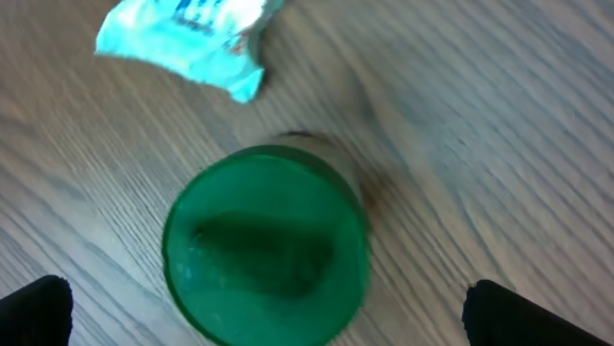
i need the depth for the green-capped bottle at (265,252)
1) 4.7 inches 2) 0.6 inches 3) 1.1 inches 4) 2.3 inches
1

Let me know the depth of the spot at pixel (466,87).
1) 4.6 inches 2) 7.5 inches
2

Find the distance between the spot at pixel (161,69) and the camera.
1) 14.8 inches 2) 50.4 inches 3) 8.0 inches 4) 27.3 inches
3

